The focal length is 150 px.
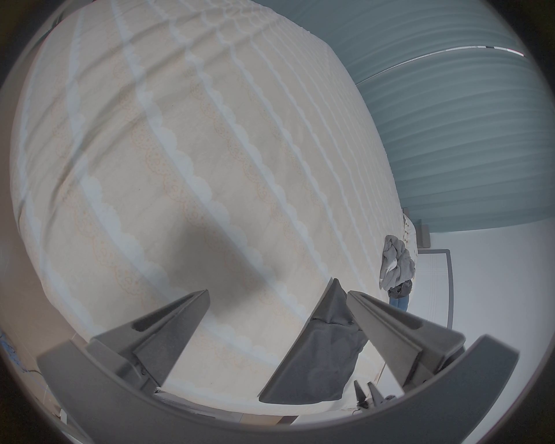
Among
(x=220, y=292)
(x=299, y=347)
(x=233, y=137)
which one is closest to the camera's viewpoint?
(x=220, y=292)

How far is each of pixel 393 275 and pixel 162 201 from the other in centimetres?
65.3

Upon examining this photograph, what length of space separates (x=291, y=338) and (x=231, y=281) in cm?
13.1

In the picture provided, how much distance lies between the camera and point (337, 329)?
22.6 cm

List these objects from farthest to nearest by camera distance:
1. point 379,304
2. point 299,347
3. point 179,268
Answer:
point 299,347 → point 179,268 → point 379,304

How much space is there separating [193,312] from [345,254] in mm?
285

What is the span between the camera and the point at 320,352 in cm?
19.7

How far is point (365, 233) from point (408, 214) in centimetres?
155.8

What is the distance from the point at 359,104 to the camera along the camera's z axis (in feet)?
1.996

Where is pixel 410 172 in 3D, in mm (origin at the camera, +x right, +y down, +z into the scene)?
(1284, -478, 1086)

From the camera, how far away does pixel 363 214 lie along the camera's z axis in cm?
37.1

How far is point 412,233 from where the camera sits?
98.0 centimetres

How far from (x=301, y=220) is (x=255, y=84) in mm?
216

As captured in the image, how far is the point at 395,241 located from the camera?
0.516 metres

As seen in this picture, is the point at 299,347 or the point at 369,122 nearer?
the point at 299,347

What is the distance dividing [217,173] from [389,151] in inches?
62.88

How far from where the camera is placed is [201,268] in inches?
4.77

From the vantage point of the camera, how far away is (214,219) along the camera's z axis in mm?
134

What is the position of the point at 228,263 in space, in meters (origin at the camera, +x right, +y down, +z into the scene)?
(-0.046, 0.040, 0.139)

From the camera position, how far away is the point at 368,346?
401mm

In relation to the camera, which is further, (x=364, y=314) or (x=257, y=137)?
(x=257, y=137)

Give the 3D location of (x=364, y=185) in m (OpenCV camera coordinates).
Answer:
(0.260, -0.108, 0.399)

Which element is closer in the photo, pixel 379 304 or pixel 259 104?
pixel 379 304
